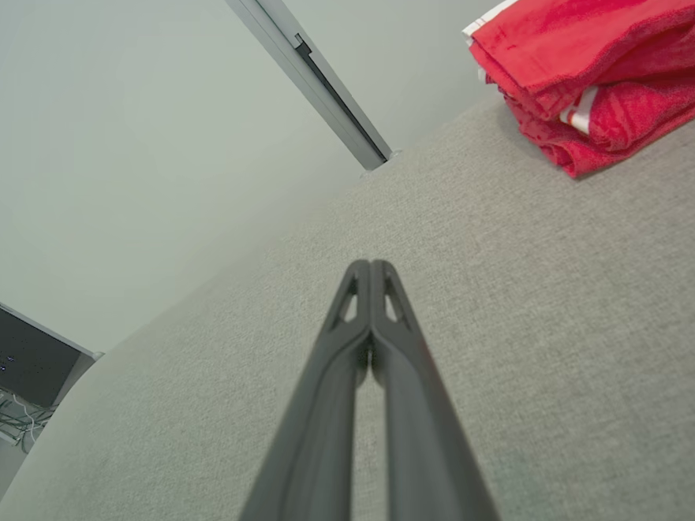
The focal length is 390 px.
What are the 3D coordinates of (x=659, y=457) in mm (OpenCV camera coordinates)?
(109, 70, 127)

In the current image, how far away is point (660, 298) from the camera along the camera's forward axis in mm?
156

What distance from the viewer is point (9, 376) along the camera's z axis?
1.835 meters

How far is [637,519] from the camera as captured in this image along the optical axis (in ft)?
0.399

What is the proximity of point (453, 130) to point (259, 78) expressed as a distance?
0.403m

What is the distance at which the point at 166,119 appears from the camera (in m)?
0.699

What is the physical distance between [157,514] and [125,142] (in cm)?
66.1

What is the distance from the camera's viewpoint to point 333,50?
61.3cm

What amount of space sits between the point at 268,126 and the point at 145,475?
0.560m

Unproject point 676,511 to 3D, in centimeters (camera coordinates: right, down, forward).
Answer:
(10.7, 8.2, 11.6)

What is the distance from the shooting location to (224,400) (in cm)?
30.7

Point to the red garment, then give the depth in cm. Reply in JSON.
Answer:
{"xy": [653, 58], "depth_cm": 18.7}

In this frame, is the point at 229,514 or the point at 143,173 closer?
the point at 229,514

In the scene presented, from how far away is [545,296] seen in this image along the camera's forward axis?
0.620 ft

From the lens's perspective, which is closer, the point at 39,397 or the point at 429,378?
the point at 429,378

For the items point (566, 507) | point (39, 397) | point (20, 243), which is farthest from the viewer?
point (39, 397)

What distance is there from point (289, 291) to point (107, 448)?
243 millimetres

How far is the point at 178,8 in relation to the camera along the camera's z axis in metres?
0.584
